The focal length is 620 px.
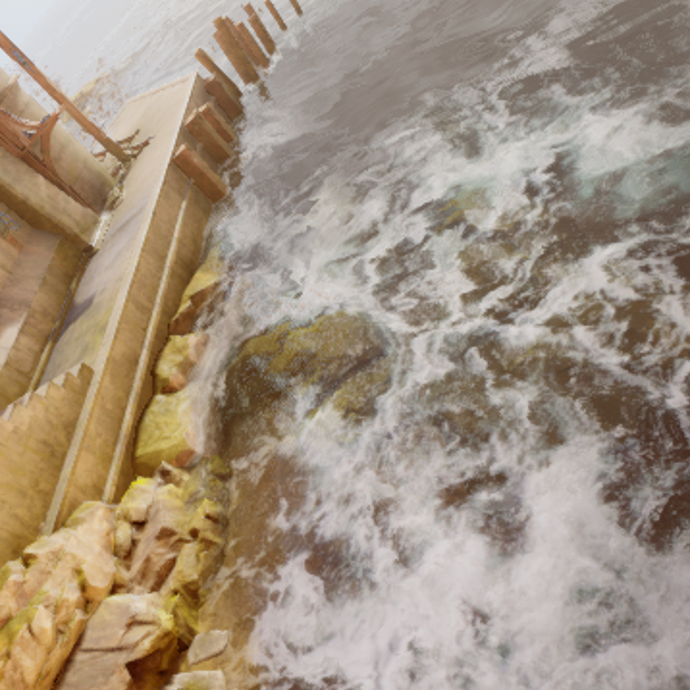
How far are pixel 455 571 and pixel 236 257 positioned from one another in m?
9.81

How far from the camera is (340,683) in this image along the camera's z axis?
6043 mm

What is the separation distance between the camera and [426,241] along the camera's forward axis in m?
10.6

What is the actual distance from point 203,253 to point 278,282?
7.40ft

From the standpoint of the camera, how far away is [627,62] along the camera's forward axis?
10742 mm

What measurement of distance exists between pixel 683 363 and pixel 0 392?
34.2ft

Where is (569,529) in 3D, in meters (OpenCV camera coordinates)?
(2.07, 1.77, 6.03)

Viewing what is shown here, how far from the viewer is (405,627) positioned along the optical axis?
610 cm

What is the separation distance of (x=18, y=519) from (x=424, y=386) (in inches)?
223

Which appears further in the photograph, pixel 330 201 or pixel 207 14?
pixel 207 14

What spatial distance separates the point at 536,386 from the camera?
7077 mm

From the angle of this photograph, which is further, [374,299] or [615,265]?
[374,299]

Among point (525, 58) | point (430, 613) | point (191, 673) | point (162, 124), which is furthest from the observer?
point (162, 124)

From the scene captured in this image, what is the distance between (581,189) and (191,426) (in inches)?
254

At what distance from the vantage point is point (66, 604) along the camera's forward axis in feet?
22.4

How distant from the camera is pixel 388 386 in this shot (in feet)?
27.3

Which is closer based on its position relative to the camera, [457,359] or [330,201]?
[457,359]

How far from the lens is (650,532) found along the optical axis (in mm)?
5704

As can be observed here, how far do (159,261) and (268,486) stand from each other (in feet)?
20.6

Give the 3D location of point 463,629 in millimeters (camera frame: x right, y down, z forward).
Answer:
(1118, 2745, 5857)

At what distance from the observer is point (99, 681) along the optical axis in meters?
6.26

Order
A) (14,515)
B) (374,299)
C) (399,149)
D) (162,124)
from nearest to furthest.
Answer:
1. (14,515)
2. (374,299)
3. (399,149)
4. (162,124)

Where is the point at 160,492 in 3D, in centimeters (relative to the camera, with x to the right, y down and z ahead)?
(-277, 222, 876)
